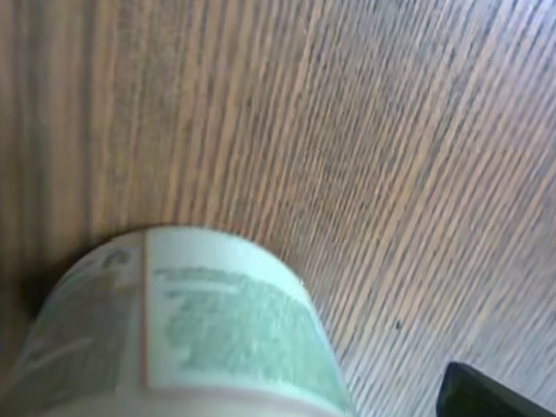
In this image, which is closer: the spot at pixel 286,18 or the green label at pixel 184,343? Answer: the green label at pixel 184,343
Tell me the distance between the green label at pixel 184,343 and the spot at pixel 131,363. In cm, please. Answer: 0.8 centimetres
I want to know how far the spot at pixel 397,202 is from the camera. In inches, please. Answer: 4.3 inches
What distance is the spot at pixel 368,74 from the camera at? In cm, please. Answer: 9.4 centimetres
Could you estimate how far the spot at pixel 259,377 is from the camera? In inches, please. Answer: 2.4 inches
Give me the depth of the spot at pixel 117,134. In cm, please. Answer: 9.0 centimetres
